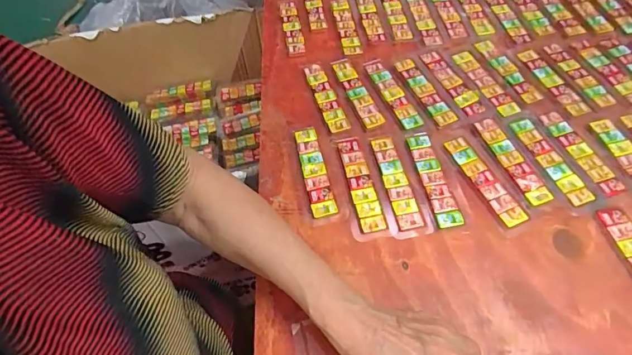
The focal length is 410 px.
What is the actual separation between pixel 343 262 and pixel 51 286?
249mm

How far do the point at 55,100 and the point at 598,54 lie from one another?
618 mm

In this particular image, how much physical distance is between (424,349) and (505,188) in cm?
21.3

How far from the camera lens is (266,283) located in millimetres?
399

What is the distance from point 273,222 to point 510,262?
9.30 inches

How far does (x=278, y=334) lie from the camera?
377mm

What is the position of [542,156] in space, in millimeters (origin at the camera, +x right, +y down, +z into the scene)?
(253, -24, 458)

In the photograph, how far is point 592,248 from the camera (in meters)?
0.404

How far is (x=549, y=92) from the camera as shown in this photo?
1.676ft

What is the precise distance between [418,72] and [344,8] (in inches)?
6.77

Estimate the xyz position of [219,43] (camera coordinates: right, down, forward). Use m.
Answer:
(-0.204, -0.285, 0.869)

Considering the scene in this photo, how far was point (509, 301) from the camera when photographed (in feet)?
1.250

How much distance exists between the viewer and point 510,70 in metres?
0.533

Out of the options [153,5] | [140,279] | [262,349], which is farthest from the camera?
[153,5]

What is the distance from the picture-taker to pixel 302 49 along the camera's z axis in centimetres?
57.4

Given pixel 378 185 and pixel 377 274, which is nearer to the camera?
pixel 377 274

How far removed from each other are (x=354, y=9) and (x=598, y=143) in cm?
37.0

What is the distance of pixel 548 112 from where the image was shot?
0.490 metres

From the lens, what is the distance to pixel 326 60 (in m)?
0.560

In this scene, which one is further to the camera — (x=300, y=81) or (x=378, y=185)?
(x=300, y=81)

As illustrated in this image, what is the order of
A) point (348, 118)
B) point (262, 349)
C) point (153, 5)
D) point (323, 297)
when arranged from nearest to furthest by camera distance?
point (323, 297) < point (262, 349) < point (348, 118) < point (153, 5)

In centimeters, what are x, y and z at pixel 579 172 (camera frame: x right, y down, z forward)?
(28.7, -0.6, 44.6)
